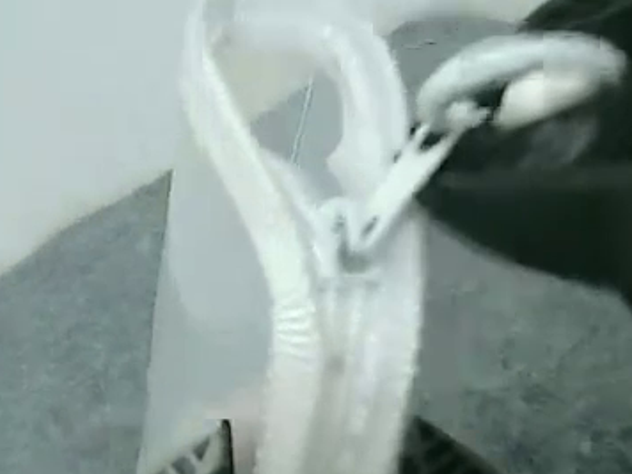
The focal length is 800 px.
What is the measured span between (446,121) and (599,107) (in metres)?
0.022

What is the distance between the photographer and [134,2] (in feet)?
1.674

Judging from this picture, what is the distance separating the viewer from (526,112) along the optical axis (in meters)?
0.100

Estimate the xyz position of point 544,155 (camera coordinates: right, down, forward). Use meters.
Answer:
(0.027, -0.009, 0.095)

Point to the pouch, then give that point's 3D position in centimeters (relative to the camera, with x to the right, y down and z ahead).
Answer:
(311, 359), at (-0.1, 1.9, 12.3)

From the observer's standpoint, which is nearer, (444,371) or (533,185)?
(533,185)

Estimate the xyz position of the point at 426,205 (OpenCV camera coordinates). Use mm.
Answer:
(15, -4, 111)

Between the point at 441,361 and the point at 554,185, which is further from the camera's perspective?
the point at 441,361

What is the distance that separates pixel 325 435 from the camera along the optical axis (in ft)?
0.397

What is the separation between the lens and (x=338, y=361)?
12.2 cm

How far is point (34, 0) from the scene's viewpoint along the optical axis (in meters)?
0.470

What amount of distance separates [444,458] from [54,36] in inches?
17.05

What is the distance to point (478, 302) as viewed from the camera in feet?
1.101

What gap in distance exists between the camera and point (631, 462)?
26.0 centimetres

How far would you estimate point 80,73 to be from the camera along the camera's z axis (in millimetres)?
500
